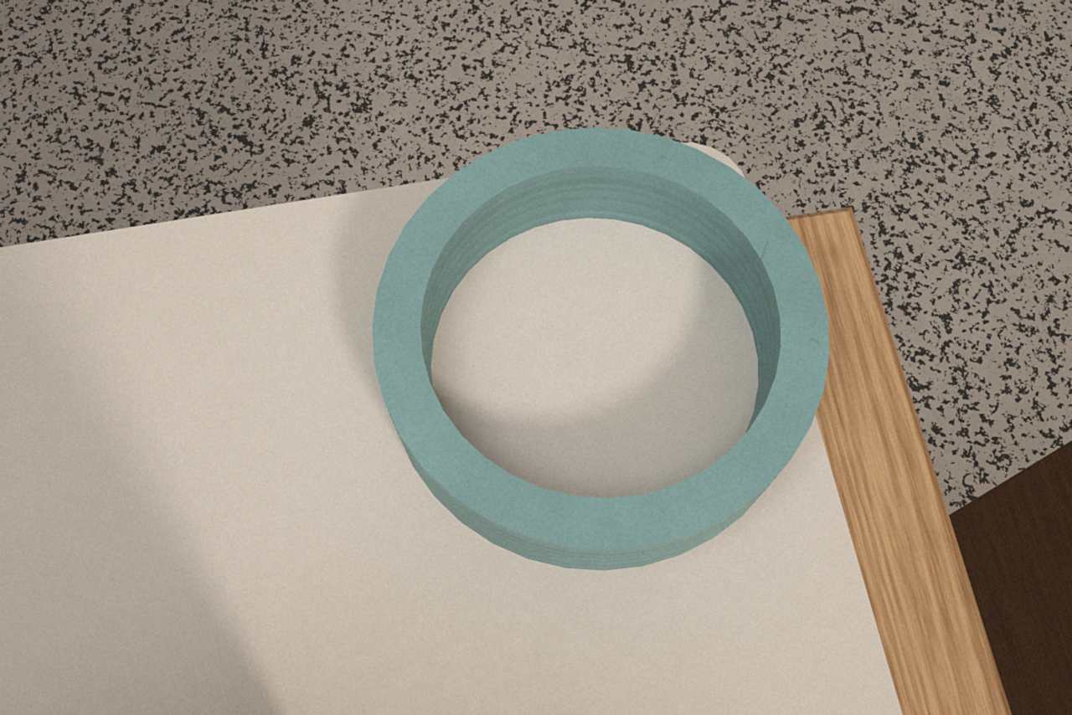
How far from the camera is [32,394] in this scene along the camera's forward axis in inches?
9.46

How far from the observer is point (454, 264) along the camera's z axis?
0.787 feet

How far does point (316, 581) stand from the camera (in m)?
0.225

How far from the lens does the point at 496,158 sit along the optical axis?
235mm

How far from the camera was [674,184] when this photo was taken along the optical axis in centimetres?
23.4

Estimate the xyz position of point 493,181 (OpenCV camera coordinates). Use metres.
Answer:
(-0.009, -0.039, 0.233)

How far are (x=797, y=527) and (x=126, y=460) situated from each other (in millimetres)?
150

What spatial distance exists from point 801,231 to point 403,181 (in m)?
1.096

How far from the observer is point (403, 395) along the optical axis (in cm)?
21.5

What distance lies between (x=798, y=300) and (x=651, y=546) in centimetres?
6.2

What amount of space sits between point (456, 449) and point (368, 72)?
1241mm

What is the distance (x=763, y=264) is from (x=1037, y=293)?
45.97 inches

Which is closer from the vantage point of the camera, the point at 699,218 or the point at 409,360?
the point at 409,360

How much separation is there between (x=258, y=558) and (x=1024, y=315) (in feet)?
3.954

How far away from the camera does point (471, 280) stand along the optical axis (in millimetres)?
251

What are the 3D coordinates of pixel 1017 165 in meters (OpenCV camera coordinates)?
(0.606, -0.242, 1.317)

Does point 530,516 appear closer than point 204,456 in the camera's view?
Yes

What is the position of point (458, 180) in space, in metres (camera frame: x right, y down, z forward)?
(-0.017, -0.039, 0.233)

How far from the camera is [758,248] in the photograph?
8.93 inches

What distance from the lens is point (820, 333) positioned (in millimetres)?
219
